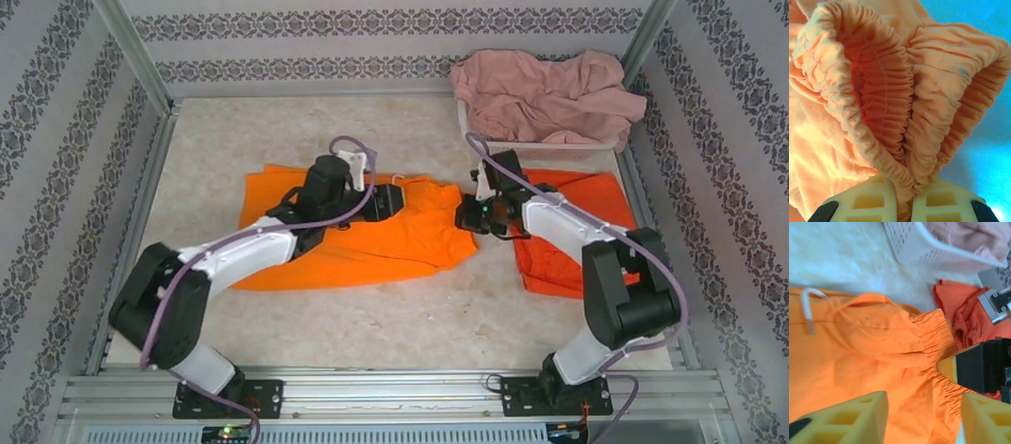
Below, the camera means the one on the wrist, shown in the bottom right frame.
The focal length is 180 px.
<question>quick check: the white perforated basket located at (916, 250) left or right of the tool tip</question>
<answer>left</answer>
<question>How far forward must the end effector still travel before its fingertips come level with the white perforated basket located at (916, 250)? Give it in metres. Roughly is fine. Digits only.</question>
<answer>0.27</answer>
